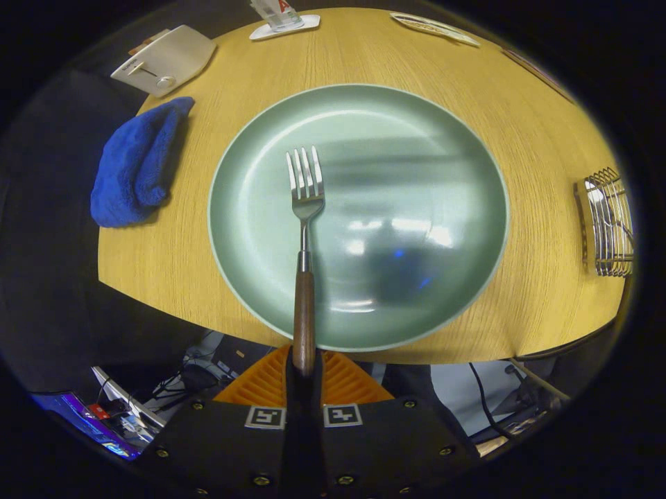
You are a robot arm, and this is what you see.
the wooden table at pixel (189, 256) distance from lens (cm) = 18.8
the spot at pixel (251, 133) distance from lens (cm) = 14.8
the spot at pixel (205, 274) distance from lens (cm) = 18.2
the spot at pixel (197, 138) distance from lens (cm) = 19.7
